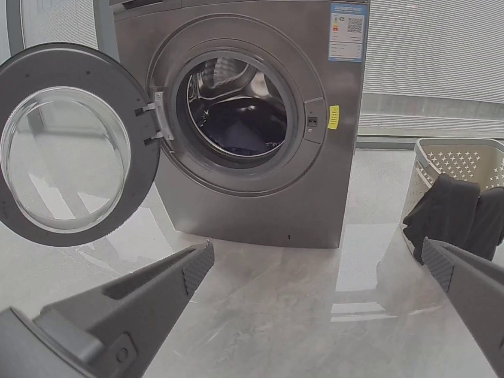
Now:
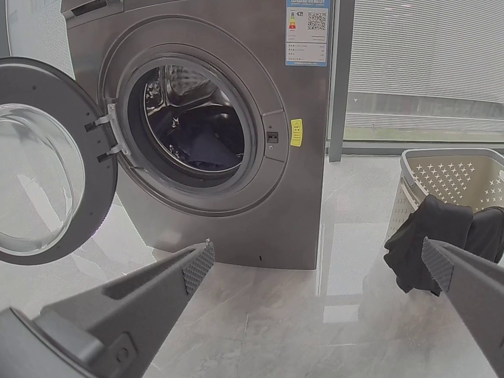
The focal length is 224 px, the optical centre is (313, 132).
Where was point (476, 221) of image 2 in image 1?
[483, 197]
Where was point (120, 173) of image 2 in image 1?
[162, 157]
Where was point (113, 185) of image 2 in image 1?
[155, 168]
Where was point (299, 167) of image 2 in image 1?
[333, 148]
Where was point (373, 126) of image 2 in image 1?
[384, 122]
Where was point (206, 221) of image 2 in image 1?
[242, 201]
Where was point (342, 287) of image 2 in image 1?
[363, 264]
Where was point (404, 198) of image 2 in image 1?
[418, 180]
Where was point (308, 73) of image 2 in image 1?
[346, 67]
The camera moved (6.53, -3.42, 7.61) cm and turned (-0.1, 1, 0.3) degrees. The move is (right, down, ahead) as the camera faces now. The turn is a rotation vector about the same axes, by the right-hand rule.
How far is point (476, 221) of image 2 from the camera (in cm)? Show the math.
Same point in image 1: (483, 197)
Lens distortion: too large to triangulate
Depth by eye ≈ 40.6 cm
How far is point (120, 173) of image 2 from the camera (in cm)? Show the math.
Same point in image 1: (162, 157)
Lens distortion: too large to triangulate
Depth by eye ≈ 46.6 cm
